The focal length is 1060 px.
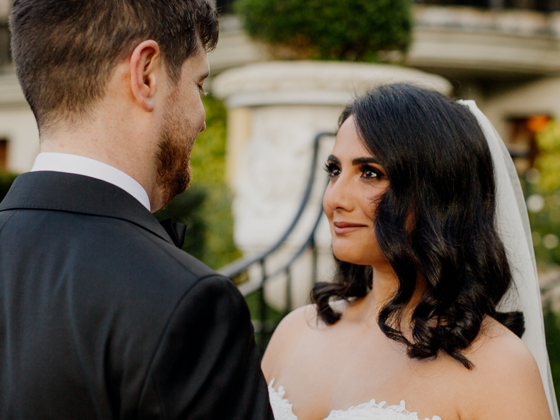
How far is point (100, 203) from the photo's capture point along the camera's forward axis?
1533 millimetres

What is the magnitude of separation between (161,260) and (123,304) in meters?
0.09

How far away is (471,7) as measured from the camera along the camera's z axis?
1554 centimetres

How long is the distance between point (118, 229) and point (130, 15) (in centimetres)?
31

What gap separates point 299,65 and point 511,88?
7867mm

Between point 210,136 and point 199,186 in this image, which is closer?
point 199,186

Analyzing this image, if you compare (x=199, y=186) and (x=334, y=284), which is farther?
(x=199, y=186)

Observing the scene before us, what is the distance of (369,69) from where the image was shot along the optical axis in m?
6.52

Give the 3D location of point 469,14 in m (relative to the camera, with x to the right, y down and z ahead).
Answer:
(2.38, -2.46, 13.25)

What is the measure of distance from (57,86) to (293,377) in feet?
3.54

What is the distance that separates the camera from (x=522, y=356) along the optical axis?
2061 millimetres

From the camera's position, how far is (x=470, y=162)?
7.15 ft

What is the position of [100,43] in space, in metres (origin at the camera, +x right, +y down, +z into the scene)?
(-0.26, -0.24, 1.54)

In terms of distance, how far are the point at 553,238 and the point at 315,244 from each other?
433cm

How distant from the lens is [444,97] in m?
2.25

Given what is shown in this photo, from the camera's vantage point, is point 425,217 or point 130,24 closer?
point 130,24

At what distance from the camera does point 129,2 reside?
1.55 meters

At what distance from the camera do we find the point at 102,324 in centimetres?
140

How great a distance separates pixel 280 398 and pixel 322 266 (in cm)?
414

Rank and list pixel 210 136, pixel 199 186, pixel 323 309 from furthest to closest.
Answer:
pixel 210 136 → pixel 199 186 → pixel 323 309

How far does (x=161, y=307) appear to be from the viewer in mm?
1391

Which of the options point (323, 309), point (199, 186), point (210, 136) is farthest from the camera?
point (210, 136)

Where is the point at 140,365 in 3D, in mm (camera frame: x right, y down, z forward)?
(-180, 200, 1370)
